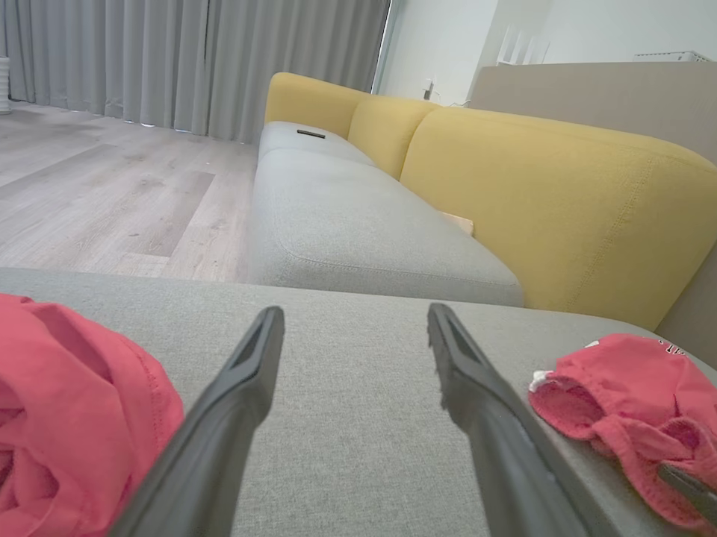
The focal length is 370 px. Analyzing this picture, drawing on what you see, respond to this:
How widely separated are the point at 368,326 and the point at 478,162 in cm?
89.6

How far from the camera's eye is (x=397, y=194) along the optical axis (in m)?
1.147

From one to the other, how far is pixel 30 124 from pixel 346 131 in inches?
83.39

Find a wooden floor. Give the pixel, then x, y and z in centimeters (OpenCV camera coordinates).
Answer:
(61, 186), at (-126.1, -35.3, 151.1)

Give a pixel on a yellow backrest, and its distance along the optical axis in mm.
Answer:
[547, 194], 837 mm

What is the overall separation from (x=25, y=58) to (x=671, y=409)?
168.49 inches

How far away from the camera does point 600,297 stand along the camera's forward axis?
2.428 ft

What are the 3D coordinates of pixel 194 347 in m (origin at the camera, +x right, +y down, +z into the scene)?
(-0.136, 0.066, 0.297)

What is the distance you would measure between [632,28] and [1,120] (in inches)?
135.28

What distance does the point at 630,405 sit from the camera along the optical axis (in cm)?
29.2

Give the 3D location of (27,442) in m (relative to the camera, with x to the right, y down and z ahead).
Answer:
(-0.141, 0.074, 0.144)

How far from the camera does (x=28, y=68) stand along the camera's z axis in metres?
2.857

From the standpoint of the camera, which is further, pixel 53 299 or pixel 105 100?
pixel 105 100

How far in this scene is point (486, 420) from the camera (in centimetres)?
6.8

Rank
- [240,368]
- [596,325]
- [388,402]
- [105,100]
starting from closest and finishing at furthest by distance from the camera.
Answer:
[240,368] < [388,402] < [596,325] < [105,100]

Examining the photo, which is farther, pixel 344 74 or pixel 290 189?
pixel 344 74

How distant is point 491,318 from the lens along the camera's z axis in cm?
48.7

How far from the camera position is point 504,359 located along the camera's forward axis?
1.254 feet

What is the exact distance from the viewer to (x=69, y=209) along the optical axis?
132.4 centimetres
